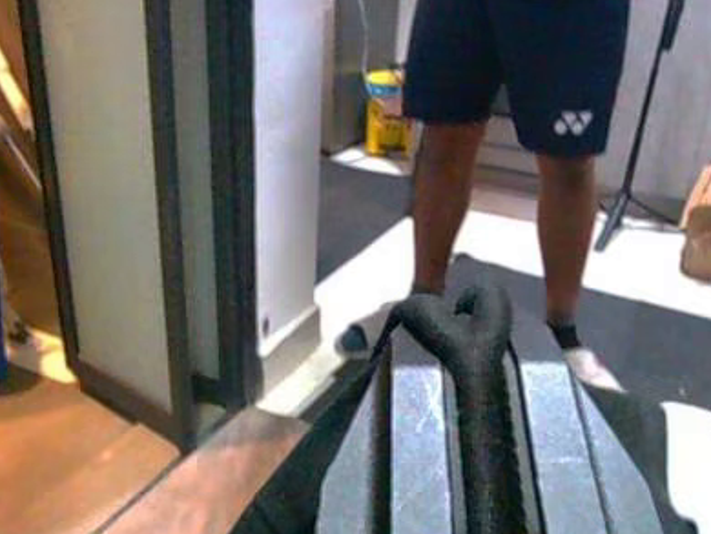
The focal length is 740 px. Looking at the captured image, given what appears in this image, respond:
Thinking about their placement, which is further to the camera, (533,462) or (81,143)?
(81,143)

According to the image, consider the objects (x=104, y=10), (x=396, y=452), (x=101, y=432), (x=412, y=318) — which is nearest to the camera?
(x=396, y=452)

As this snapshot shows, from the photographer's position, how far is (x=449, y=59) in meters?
1.166

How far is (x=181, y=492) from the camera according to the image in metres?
1.063

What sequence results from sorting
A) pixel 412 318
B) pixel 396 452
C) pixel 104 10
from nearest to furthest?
pixel 396 452 < pixel 412 318 < pixel 104 10

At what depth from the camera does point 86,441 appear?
1163 millimetres

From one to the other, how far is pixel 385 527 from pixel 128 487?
3.581 feet

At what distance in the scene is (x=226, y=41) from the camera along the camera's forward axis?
0.999 m

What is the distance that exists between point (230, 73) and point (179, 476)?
0.584m

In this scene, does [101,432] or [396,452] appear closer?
[396,452]

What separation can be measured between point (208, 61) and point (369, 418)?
98.5 centimetres

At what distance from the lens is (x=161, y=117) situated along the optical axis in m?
0.951

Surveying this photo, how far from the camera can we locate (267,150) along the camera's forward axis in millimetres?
1126

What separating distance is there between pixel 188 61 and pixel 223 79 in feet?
0.171

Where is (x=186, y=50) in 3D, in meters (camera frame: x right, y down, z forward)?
(-0.230, -0.295, 0.989)

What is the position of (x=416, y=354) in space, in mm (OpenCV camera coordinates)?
(7, 11, 91)

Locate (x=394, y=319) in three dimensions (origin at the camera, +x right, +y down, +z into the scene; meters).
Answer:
(0.005, 0.007, 0.100)

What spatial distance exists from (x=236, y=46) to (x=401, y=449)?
3.293ft

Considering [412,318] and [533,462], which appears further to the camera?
[412,318]

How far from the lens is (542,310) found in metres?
1.543

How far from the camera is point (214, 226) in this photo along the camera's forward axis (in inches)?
43.38

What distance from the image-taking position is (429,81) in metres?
1.192

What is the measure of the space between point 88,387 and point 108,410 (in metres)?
0.063
